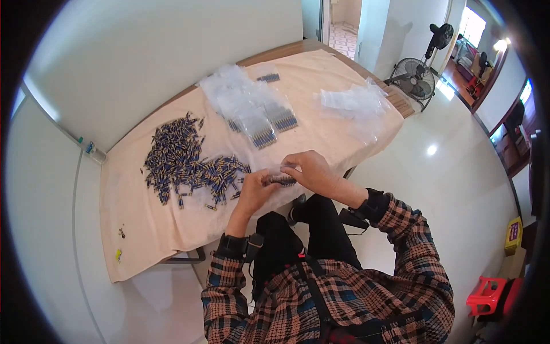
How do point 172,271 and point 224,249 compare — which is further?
point 172,271

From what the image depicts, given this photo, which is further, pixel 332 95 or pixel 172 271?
pixel 172 271

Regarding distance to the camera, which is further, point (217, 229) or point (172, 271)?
point (172, 271)

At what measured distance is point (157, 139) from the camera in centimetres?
58.7

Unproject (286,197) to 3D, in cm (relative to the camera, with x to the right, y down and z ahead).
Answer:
(2.9, 5.6, 45.4)

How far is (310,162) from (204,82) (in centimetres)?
58.5

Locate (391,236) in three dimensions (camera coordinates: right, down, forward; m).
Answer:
(0.241, 0.127, 0.292)

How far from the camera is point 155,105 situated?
0.745m

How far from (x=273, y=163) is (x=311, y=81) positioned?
0.373 m

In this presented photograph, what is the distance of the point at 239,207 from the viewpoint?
366 mm

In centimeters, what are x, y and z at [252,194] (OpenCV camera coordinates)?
(-4.9, 4.1, 36.9)

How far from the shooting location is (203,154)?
0.517 meters

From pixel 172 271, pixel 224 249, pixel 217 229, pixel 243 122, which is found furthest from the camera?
pixel 172 271

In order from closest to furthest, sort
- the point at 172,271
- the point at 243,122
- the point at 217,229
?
the point at 217,229 → the point at 243,122 → the point at 172,271

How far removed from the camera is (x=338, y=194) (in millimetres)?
313

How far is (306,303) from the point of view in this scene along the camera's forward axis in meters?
0.220

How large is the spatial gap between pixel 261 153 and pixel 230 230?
231mm

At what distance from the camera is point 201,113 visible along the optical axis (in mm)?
598

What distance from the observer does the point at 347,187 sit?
31.8 centimetres

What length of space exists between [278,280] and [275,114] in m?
0.490

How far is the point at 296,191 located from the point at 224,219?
0.657ft

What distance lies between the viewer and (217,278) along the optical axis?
0.315 meters

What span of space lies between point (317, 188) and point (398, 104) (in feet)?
1.731
